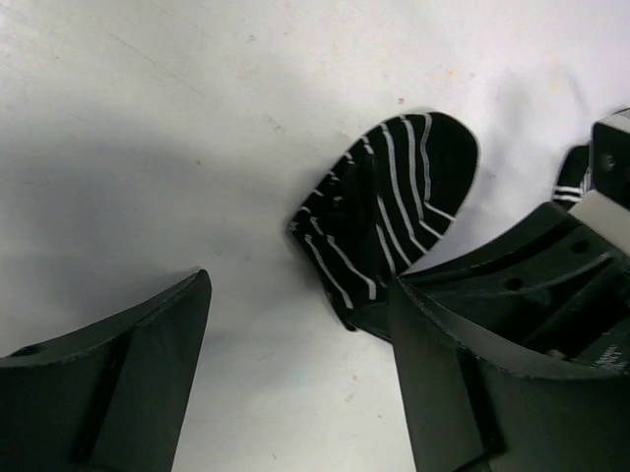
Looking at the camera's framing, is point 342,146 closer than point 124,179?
No

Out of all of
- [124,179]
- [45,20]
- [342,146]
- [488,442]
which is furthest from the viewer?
[342,146]

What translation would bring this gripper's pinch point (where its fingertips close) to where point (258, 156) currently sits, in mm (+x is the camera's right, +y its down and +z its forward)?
(-16, -50, 5)

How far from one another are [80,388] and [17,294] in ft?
0.228

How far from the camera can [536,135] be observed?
30.3cm

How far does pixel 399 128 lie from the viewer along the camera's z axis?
0.196m

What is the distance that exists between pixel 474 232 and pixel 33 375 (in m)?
0.282

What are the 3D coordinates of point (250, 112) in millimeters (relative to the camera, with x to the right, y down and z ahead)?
(-24, -48, 146)

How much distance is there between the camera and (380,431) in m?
0.285

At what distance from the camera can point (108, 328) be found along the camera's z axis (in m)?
0.090

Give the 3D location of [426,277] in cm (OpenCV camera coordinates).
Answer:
(5.9, 2.1, 20.2)

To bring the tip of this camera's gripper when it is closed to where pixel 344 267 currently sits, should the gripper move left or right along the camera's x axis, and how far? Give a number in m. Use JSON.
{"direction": "right", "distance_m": 0.021}

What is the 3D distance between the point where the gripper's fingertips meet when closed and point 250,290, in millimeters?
31

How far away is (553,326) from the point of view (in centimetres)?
18.1

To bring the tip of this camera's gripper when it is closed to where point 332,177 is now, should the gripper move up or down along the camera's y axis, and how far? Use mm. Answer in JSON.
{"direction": "up", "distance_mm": 46}

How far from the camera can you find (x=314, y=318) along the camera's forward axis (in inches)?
7.97

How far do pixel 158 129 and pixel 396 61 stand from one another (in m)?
0.119

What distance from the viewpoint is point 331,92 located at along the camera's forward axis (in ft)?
0.548

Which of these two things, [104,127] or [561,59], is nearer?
[104,127]

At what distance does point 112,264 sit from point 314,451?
179 mm

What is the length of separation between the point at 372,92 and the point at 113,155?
0.118 meters

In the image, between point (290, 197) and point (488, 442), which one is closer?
point (488, 442)

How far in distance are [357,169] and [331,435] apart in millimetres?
171

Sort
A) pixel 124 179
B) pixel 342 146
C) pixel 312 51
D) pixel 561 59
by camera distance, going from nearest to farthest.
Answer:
pixel 124 179, pixel 312 51, pixel 342 146, pixel 561 59

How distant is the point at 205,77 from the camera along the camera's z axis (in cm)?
13.2

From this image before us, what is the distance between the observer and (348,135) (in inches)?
7.12

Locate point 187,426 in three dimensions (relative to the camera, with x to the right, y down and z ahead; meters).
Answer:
(-0.056, 0.084, 0.171)
